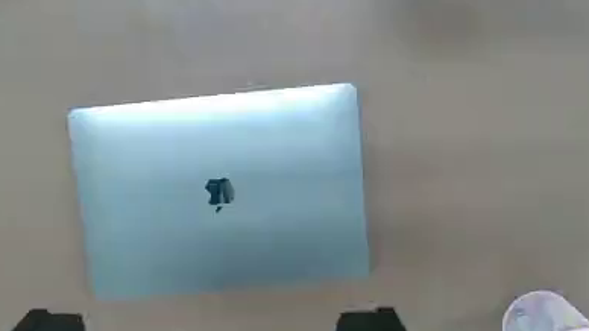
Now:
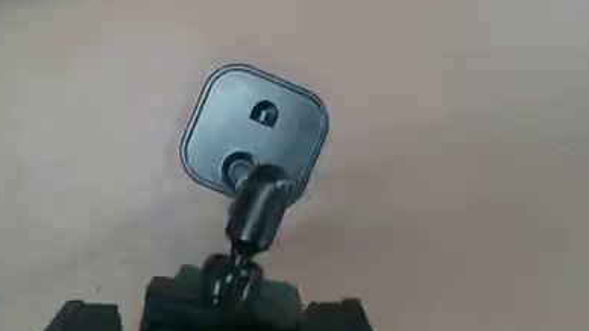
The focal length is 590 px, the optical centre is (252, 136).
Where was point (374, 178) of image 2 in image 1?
out of view
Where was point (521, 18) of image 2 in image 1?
out of view
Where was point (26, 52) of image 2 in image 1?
out of view
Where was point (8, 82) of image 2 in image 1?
out of view
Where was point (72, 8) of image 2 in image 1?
out of view
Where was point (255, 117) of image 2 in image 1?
out of view
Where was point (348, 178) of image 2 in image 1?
out of view
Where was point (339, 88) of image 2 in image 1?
out of view
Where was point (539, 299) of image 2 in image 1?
out of view
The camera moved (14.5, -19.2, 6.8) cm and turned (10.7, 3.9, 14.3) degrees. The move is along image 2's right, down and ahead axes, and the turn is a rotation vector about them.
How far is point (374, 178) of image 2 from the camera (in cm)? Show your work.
Match in image 1: out of view, so can't triangulate
Depth by eye ≈ 58.0 cm
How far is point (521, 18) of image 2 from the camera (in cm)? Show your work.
Match in image 1: out of view, so can't triangulate
Depth by eye ≈ 59.6 cm
